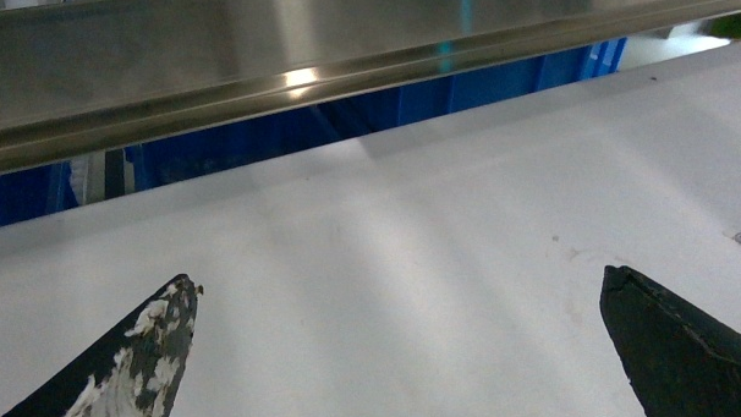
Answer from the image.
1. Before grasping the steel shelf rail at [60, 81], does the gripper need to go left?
Yep
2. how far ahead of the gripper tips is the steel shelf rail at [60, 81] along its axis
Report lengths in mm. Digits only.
206
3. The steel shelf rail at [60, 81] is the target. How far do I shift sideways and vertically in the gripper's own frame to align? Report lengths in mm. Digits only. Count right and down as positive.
[-186, 26]
